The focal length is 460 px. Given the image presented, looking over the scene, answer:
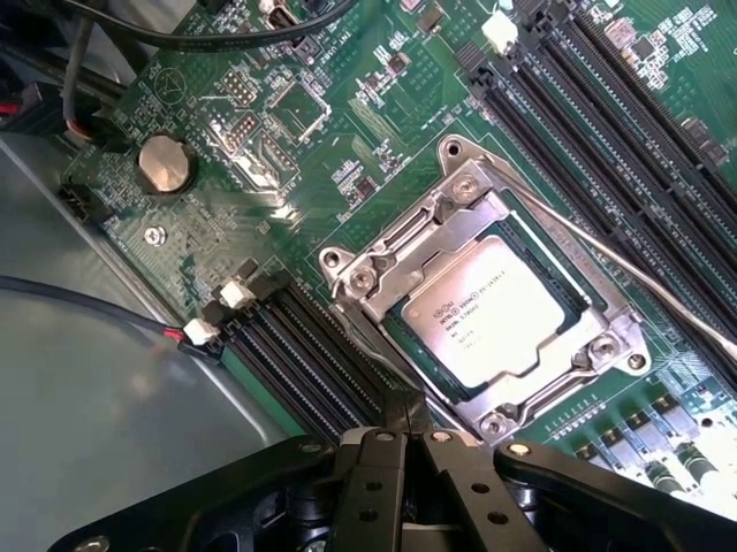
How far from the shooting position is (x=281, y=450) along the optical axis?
10.1 centimetres

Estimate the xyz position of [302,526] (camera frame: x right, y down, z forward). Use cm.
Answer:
(-1.4, 5.3, 9.8)

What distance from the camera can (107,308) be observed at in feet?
0.503

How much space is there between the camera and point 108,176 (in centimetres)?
17.3

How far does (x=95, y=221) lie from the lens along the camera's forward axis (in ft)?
0.565

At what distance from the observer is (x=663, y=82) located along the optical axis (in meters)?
0.135

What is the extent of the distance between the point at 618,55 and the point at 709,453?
135mm

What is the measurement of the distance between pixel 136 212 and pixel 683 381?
0.206 metres

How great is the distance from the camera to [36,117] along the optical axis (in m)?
0.142

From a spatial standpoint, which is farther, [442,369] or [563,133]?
[442,369]

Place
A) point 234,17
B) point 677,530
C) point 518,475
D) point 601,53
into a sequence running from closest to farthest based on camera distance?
point 677,530, point 518,475, point 601,53, point 234,17

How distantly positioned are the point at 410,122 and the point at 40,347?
13.1 cm

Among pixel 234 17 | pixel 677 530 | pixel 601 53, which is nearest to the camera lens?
pixel 677 530

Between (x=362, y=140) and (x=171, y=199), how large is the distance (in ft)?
0.250

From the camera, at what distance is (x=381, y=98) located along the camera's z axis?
0.150 m

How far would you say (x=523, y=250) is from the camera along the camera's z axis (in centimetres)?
14.7

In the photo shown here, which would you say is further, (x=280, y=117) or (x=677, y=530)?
(x=280, y=117)

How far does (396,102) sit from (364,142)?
1.6 centimetres

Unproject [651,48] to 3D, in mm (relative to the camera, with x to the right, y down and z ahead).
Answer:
(85, -69, 134)

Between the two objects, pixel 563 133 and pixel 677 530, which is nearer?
pixel 677 530

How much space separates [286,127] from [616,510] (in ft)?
0.467

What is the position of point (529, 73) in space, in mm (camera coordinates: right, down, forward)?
(49, -63, 137)

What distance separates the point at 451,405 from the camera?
161 mm
